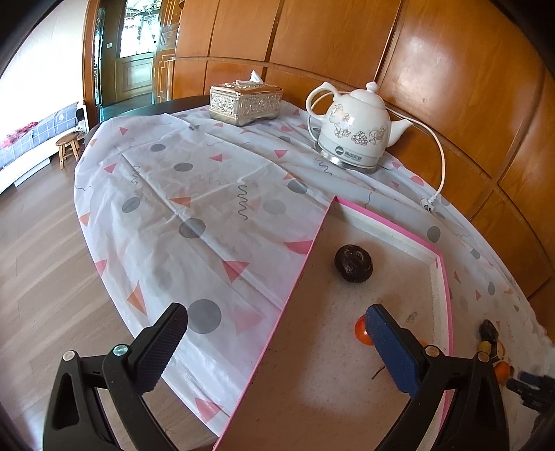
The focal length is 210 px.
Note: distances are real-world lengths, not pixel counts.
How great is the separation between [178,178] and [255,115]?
301 millimetres

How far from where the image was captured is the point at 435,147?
36.1cm

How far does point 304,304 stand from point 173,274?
12.2 centimetres

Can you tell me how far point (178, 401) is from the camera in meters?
0.130

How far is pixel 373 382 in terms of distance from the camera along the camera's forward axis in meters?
0.141

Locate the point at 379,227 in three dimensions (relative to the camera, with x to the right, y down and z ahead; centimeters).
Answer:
(13.8, -1.9, 26.1)

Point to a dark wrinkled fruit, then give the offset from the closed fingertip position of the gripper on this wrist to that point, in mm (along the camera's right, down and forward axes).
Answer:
(353,263), offset (75, -14, 65)

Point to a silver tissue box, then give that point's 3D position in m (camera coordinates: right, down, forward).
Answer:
(245, 102), at (-0.070, -0.316, 0.408)

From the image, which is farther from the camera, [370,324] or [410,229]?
[410,229]

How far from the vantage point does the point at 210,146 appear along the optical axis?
1.152 feet

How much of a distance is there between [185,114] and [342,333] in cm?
61.1

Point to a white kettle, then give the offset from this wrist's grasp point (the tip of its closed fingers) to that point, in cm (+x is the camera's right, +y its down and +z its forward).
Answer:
(354, 134), offset (14.7, -23.7, 21.4)

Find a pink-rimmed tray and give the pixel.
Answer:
(409, 229)

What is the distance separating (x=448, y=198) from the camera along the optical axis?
1.290ft

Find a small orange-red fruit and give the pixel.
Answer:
(361, 331)

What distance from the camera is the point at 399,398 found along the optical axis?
0.429 ft

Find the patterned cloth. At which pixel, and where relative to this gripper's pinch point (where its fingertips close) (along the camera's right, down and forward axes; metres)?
(194, 208), offset (-0.096, -0.074, 0.107)

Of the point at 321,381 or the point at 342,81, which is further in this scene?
the point at 342,81

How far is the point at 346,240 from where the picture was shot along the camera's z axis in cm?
24.9

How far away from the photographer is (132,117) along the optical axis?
36.8 centimetres

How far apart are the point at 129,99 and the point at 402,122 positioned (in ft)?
13.026

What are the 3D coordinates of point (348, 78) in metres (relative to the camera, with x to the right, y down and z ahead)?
(0.188, -0.425, 0.411)

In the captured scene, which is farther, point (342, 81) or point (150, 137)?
point (342, 81)
